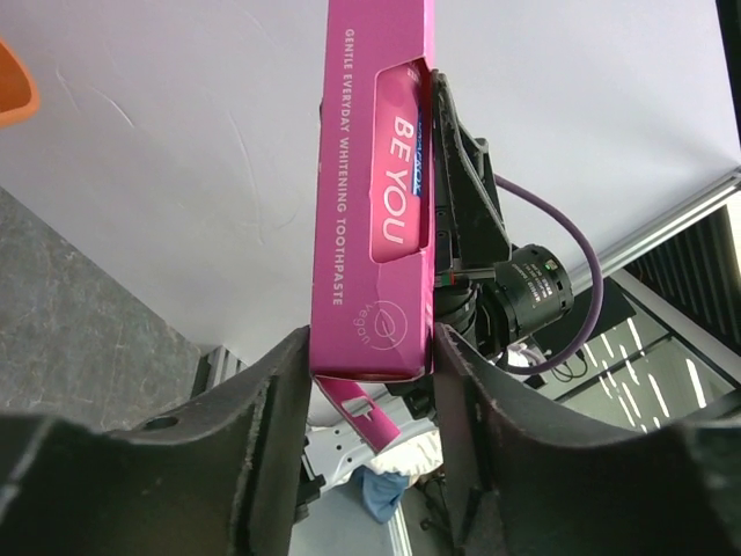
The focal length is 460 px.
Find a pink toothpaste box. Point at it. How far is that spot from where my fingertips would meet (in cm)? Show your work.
Where the fingertips would meet: at (371, 336), depth ≈ 14.9 cm
Pink toothpaste box: at (374, 251), depth ≈ 12.7 cm
Ahead = object depth - fingertip depth = 12.7 - 14.9 = -2.2 cm
Right of the fingertips ≈ 0.1 cm
Down from the fingertips ≈ -2.6 cm
Distance = sqrt(ahead^2 + right^2 + down^2) = sqrt((-2.2)^2 + 0.1^2 + (-2.6)^2) = 3.4 cm
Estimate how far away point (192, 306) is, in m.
0.734
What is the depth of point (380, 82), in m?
0.133
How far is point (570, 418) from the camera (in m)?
0.075
